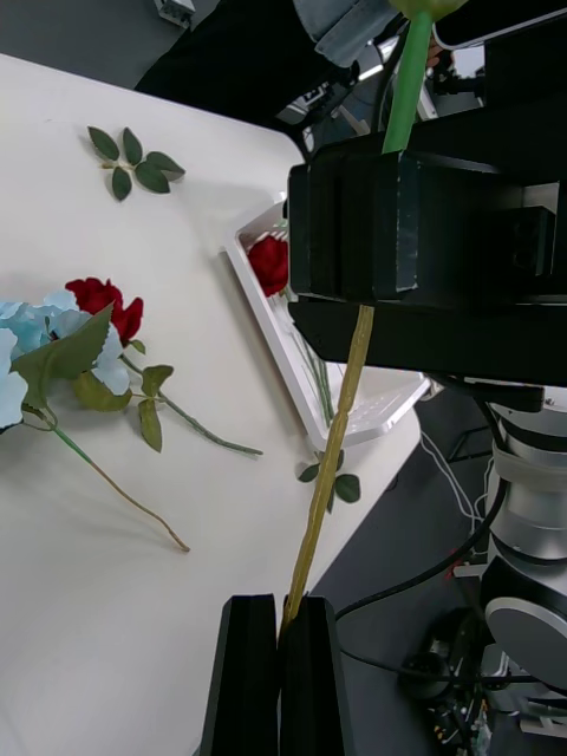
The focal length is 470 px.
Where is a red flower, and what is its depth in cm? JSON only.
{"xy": [89, 295], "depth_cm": 42.3}
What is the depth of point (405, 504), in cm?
245.6
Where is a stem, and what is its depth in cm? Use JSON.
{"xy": [194, 423], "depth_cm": 54.4}
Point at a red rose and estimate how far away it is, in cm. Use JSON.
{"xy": [268, 261], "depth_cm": 68.0}
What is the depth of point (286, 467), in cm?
65.0
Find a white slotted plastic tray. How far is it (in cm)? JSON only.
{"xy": [380, 399], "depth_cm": 80.9}
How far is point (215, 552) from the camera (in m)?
0.513
